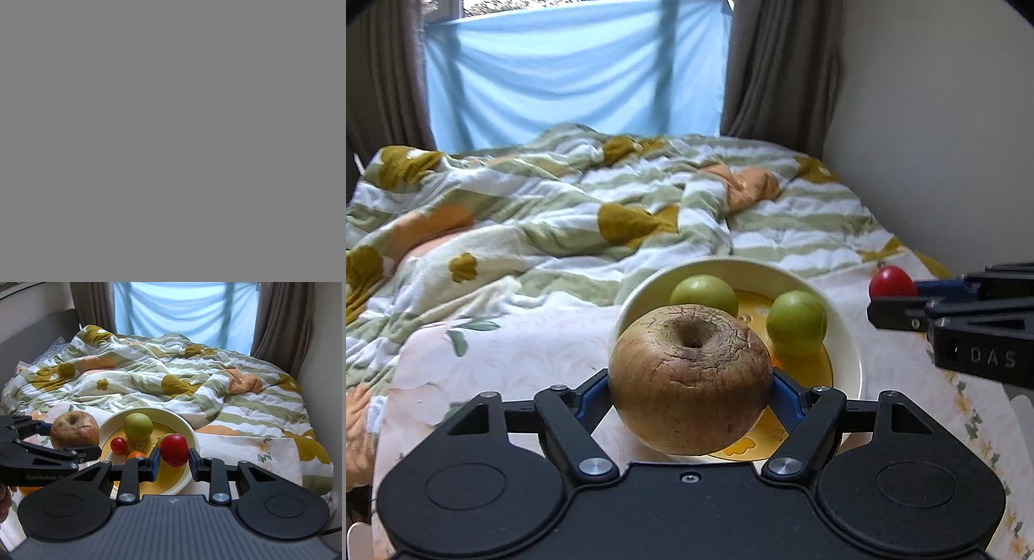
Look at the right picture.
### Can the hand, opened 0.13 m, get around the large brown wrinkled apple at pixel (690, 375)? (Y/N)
Y.

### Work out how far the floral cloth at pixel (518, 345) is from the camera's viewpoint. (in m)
0.249 m.

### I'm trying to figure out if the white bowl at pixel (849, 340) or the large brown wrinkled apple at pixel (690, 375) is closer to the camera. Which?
The large brown wrinkled apple.

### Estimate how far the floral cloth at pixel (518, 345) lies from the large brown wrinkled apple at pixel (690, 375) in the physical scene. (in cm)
20.7 cm.

